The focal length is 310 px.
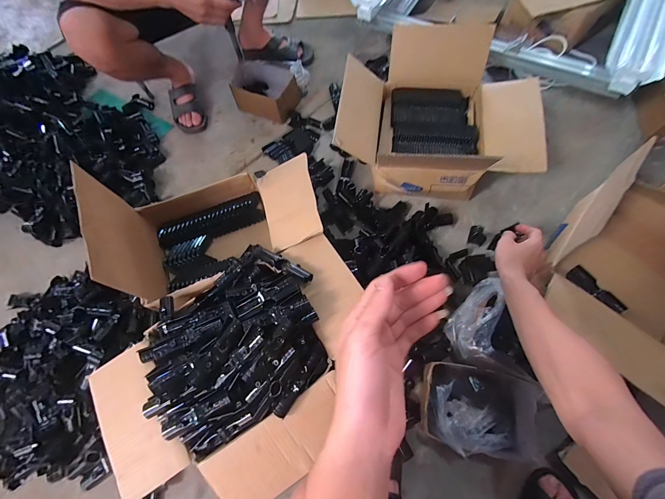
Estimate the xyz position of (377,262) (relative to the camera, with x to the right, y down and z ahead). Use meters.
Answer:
(0.106, 0.030, 0.715)

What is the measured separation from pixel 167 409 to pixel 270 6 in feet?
4.777

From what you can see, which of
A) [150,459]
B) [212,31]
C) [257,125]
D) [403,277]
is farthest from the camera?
[212,31]

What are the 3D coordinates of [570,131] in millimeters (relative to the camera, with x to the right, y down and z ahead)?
(758, -377, 974)

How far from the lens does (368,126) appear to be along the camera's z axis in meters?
0.815

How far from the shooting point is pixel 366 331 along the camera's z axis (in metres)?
0.238

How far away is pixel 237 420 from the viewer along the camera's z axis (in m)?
0.575

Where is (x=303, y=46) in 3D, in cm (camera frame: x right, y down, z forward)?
(-10.6, -74.6, 112.5)

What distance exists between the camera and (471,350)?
2.111 ft

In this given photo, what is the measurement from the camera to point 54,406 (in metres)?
0.671

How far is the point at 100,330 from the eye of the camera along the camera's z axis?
73.2 cm

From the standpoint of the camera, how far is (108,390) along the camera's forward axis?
1.959 ft

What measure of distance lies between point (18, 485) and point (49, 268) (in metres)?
0.523

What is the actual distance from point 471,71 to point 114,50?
2.966ft

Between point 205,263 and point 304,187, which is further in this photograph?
point 205,263

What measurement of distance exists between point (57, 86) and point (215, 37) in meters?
0.603

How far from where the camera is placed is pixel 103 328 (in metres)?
0.736

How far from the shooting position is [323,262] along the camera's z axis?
67.9cm

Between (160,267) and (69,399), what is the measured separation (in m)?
0.338

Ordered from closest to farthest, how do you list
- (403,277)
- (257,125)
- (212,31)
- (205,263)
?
(403,277)
(205,263)
(257,125)
(212,31)

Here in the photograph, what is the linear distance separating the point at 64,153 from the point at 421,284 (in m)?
1.090

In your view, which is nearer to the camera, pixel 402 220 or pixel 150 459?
pixel 150 459
